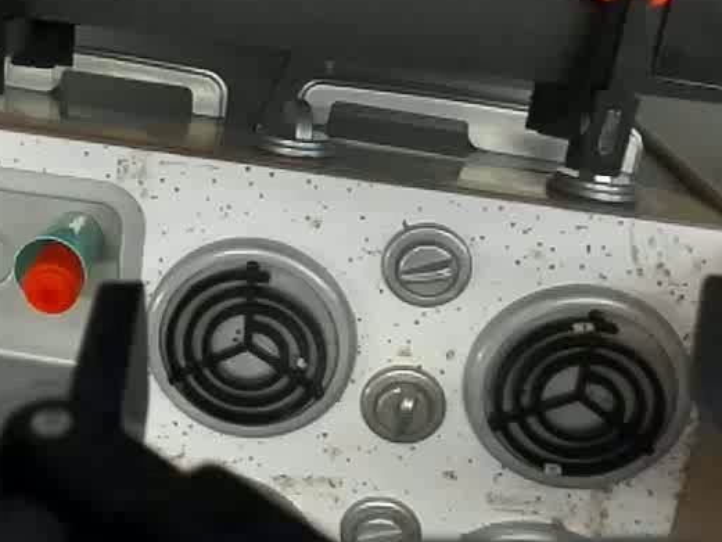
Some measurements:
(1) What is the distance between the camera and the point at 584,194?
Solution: 24.5 inches from the camera.
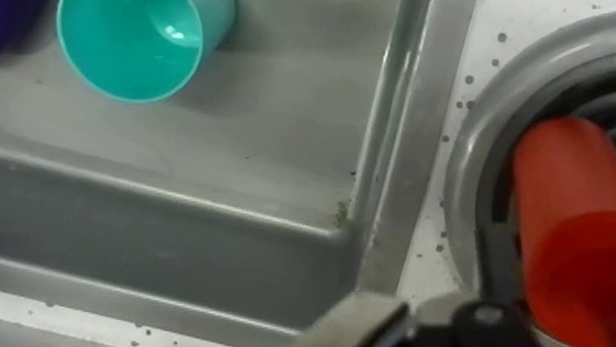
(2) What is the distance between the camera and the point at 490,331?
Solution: 4.5 inches from the camera.
